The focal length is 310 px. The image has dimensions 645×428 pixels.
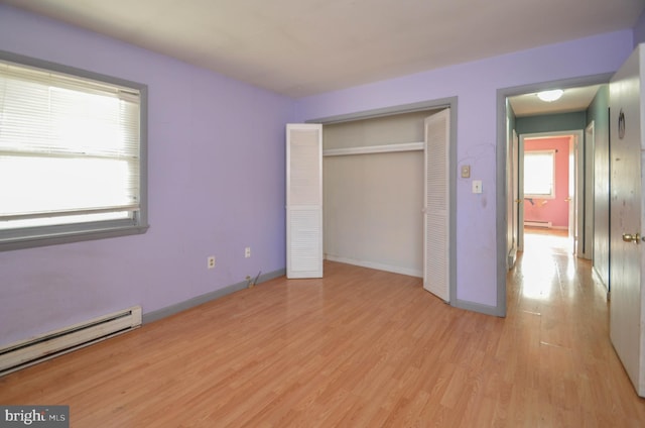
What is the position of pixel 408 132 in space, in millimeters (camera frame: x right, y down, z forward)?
(1140, -1074, 4102)

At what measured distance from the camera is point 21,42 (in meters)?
2.06

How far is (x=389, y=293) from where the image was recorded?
11.6ft

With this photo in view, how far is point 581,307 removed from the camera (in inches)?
122

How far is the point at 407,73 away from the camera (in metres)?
3.34

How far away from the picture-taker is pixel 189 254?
3.08 meters

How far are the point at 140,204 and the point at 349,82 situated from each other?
102 inches

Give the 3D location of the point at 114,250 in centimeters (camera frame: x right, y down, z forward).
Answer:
(-169, 30, 252)

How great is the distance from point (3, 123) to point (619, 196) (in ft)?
13.5

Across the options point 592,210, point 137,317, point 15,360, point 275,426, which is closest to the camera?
point 275,426

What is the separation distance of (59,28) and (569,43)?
394 centimetres

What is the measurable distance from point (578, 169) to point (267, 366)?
5945 millimetres

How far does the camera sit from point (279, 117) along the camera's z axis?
4129 millimetres

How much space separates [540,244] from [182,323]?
6.74 metres

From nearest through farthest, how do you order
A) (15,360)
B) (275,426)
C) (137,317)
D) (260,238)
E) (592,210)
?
(275,426)
(15,360)
(137,317)
(260,238)
(592,210)

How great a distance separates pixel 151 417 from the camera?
162 centimetres

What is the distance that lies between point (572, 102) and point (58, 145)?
20.8 feet

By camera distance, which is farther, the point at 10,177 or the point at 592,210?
the point at 592,210

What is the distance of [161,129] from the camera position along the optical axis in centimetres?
282

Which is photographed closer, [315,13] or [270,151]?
[315,13]

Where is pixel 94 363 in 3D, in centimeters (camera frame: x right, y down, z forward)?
(-156, 102, 212)

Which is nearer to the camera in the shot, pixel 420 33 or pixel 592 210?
pixel 420 33

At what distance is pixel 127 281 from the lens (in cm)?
260
